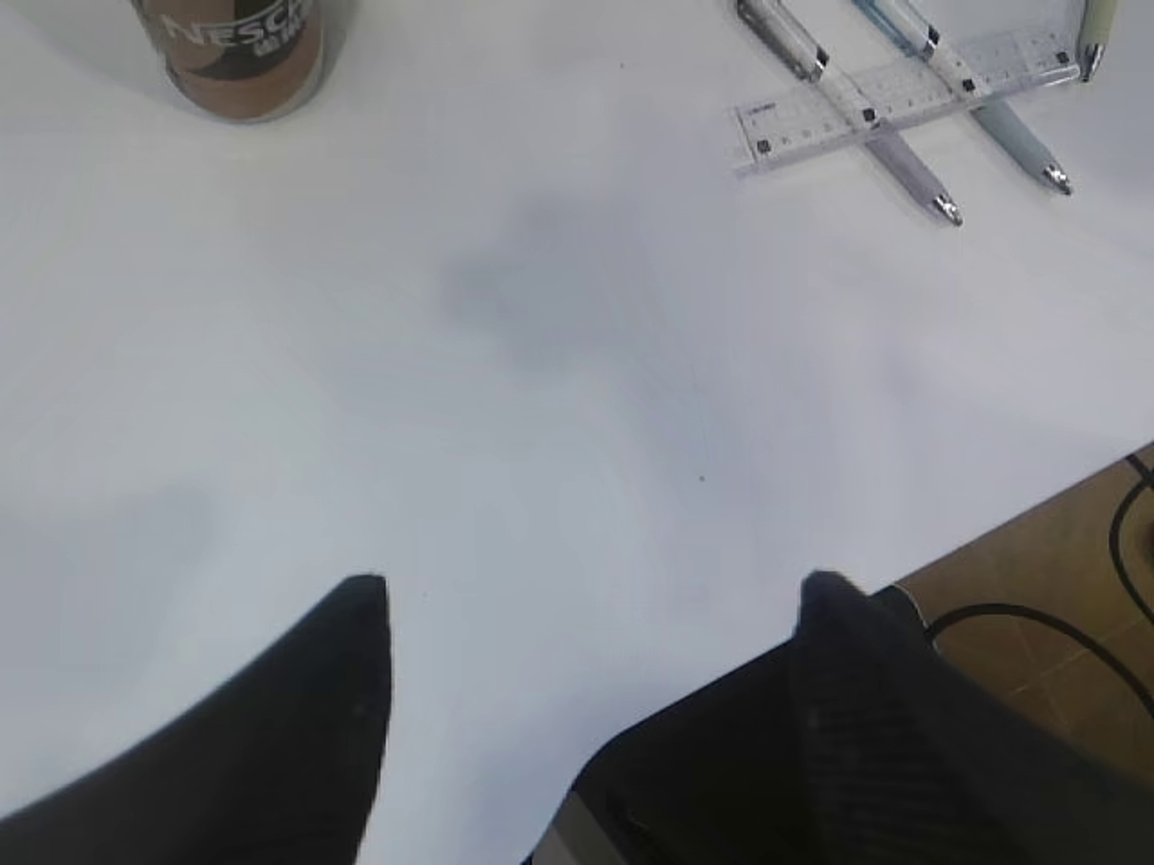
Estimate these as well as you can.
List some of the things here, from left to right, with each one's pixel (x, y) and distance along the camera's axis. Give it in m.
brown Nescafe jar: [237, 60]; 0.288 m
clear plastic ruler: [801, 123]; 0.371 m
pen: [805, 67]; 0.376 m
pen: [1026, 155]; 0.392 m

